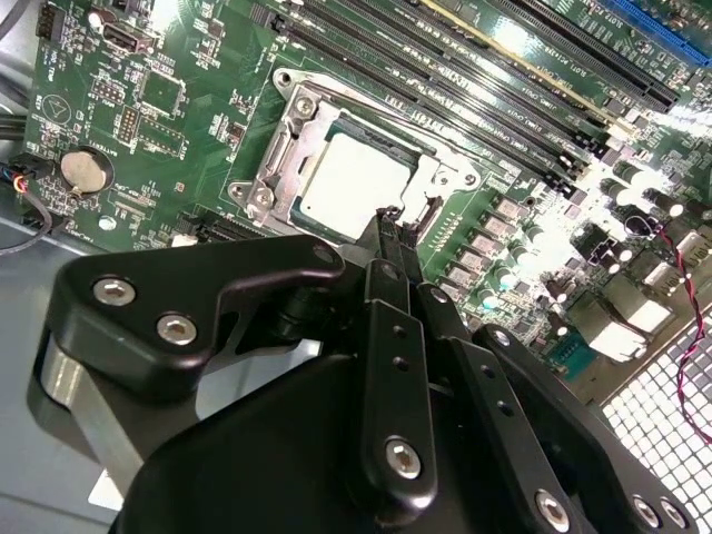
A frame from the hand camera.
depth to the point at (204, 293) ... 82 mm
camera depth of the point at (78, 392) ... 71 mm
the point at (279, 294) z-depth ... 109 mm
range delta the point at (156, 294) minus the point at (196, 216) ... -133 mm
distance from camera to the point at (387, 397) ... 75 mm
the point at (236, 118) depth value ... 194 mm
